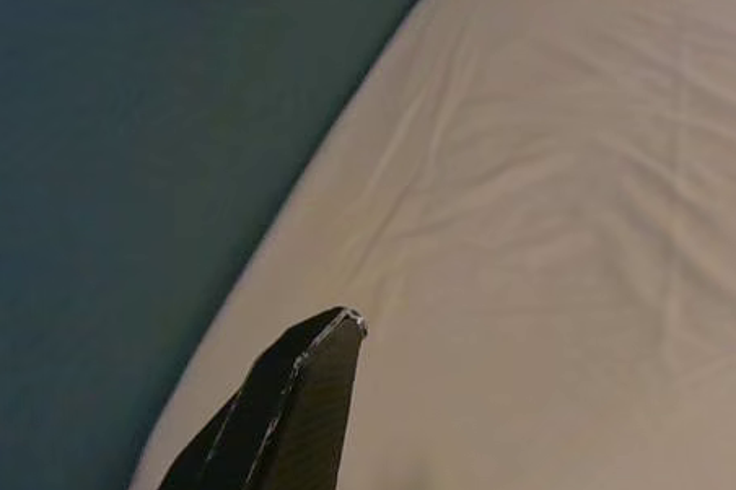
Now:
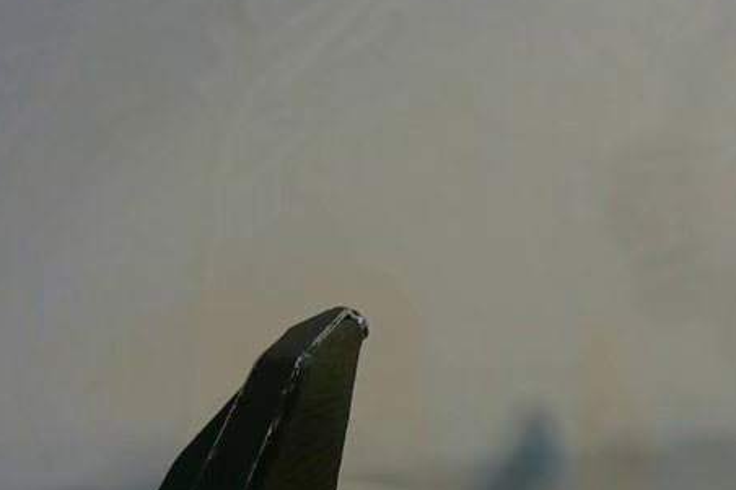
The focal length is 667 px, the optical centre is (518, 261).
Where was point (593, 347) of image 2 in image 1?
out of view
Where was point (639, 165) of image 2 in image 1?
out of view
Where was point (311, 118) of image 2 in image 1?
[698, 463]
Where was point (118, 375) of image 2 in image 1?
out of view
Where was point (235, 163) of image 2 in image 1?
[653, 484]
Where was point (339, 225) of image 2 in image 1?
out of view
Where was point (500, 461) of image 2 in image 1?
out of view
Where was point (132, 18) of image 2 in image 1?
[590, 348]
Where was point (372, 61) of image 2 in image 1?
out of view
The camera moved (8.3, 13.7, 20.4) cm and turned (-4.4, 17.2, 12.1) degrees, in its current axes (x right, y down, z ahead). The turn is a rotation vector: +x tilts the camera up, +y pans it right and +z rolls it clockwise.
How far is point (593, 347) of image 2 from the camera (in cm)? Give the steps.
Match in image 1: out of view, so can't triangulate
Depth by eye ≈ 19.8 cm
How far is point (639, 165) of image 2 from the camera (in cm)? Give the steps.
Match in image 1: out of view, so can't triangulate
Depth by eye ≈ 22.9 cm
